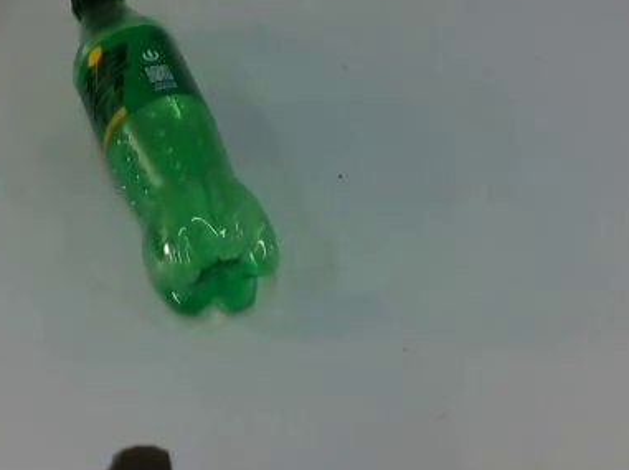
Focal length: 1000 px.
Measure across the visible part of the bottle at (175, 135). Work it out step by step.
Physical size: about 5.6 cm
Endpoints: (111, 168), (212, 117)
Size in pixels = sqrt((212 - 111)^2 + (168 - 117)^2) = 113 px
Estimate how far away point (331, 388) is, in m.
0.443
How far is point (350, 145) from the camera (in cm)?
53.9
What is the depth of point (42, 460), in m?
0.429
